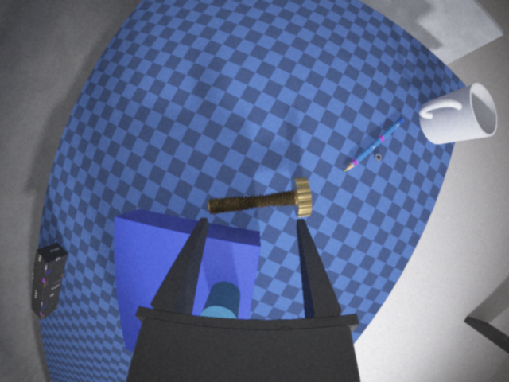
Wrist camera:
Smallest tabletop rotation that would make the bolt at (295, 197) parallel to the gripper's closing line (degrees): 6 degrees
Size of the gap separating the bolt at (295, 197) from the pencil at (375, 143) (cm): 6cm
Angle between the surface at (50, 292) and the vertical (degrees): 0 degrees
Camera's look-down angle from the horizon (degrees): 86 degrees
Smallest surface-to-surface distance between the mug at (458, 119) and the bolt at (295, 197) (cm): 19cm
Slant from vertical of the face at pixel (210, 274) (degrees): 90 degrees
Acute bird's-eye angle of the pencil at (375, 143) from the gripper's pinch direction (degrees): 39 degrees
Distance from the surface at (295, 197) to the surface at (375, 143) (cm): 14cm
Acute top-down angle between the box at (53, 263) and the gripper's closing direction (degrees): 56 degrees
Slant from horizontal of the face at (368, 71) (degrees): 0 degrees
